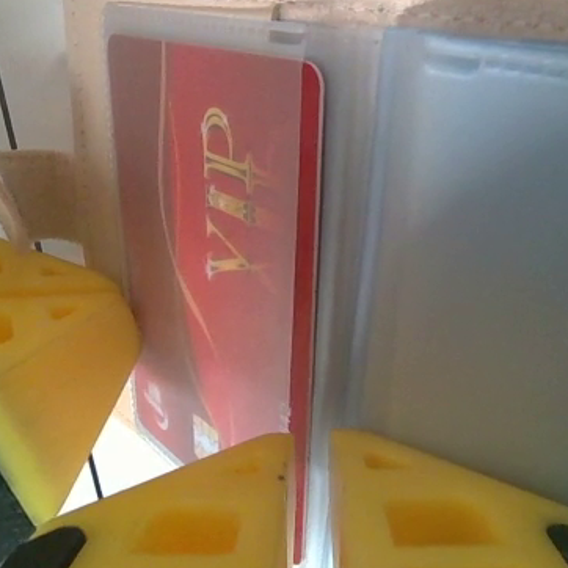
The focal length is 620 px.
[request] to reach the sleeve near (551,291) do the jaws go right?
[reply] yes
